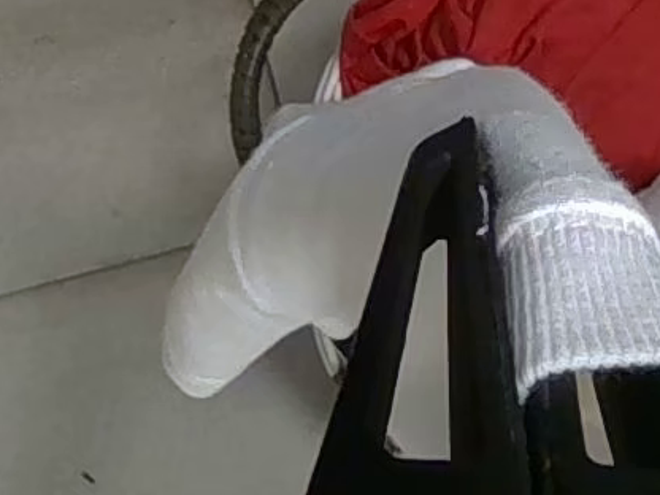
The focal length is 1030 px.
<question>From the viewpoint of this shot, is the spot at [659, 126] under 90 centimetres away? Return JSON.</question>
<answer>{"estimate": true}</answer>
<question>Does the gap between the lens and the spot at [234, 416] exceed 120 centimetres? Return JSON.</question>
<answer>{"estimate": false}</answer>
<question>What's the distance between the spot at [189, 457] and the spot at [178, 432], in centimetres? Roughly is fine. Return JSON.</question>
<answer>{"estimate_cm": 2}</answer>
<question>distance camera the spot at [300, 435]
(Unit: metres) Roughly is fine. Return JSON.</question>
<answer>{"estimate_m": 0.76}</answer>
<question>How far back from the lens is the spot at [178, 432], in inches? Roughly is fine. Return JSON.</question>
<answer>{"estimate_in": 30}</answer>
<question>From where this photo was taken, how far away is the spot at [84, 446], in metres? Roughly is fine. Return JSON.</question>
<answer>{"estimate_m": 0.77}</answer>
